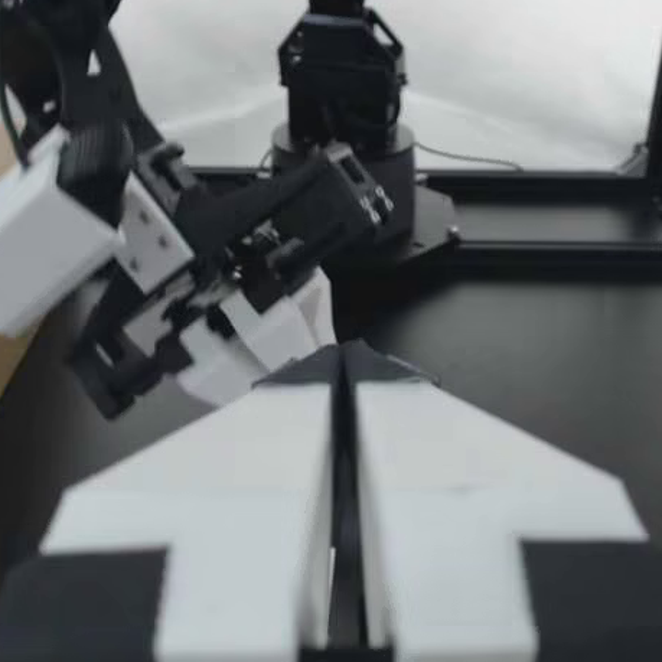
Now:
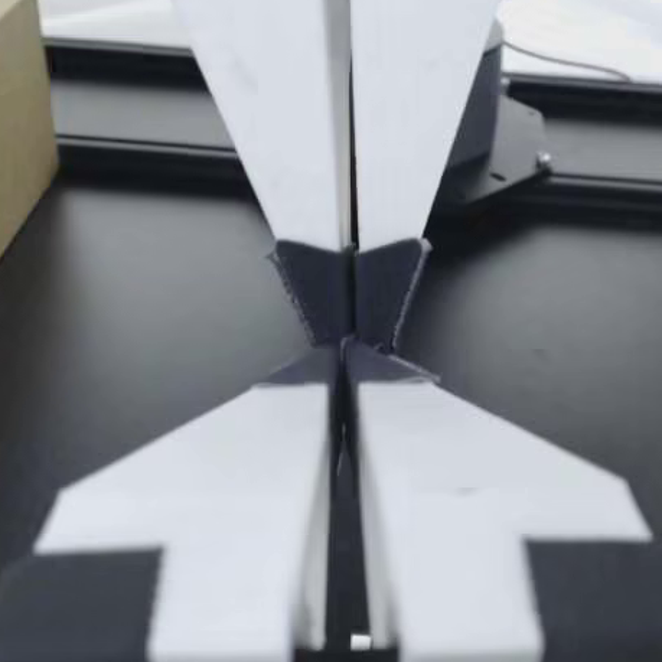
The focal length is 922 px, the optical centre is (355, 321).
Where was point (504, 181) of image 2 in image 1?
[423, 247]
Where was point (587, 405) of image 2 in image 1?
[492, 399]
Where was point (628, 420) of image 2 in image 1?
[522, 406]
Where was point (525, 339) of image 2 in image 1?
[445, 359]
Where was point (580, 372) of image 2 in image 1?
[487, 378]
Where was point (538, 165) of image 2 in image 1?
[449, 234]
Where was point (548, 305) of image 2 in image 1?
[462, 335]
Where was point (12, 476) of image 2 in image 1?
[73, 474]
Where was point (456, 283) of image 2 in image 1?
[391, 325]
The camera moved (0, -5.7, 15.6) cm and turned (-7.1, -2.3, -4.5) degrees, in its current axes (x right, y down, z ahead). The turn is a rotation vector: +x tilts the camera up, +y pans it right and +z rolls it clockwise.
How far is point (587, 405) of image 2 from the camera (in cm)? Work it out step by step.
Match in image 1: (492, 399)
Lens distortion: small
Corrected for the turn = (492, 399) rotated by (7.1, 2.3, 4.5) degrees = (527, 297)
Shift in y = 297 − 405 = -108 px
Pixels from centre = 297 − 321 = -24 px
Depth = (focal length × move down − pixels from centre × move ahead) ÷ shift = (922 × (-5.7) − (-24) × 15.6) ÷ (-108) = (-5255.4 − (-374.4)) ÷ (-108) = -4881 ÷ (-108) = 45.2 cm
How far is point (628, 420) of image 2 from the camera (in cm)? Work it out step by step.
Match in image 1: (522, 406)
Lens distortion: small
Corrected for the turn = (522, 406) rotated by (7.1, 2.3, 4.5) degrees = (557, 306)
Shift in y = 306 − 420 = -114 px
Pixels from centre = 306 − 321 = -15 px
Depth = (focal length × move down − pixels from centre × move ahead) ÷ shift = (922 × (-5.7) − (-15) × 15.6) ÷ (-114) = (-5255.4 − (-234)) ÷ (-114) = -5021.4 ÷ (-114) = 44.0 cm
